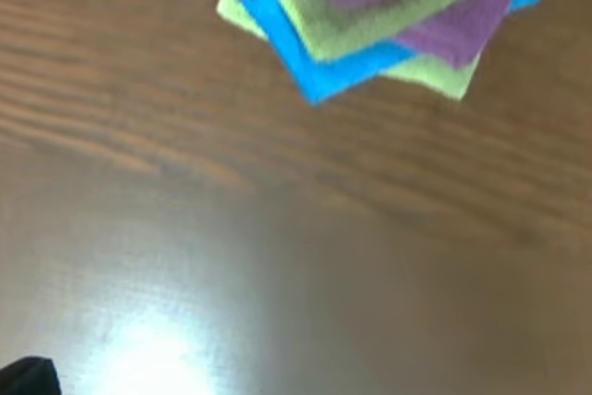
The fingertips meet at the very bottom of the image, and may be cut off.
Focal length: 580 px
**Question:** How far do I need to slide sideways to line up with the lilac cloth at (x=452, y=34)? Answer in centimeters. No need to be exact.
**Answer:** Just about 6 cm to the right.

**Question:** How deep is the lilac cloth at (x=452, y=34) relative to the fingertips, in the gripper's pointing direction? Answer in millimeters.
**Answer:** 212 mm or so.

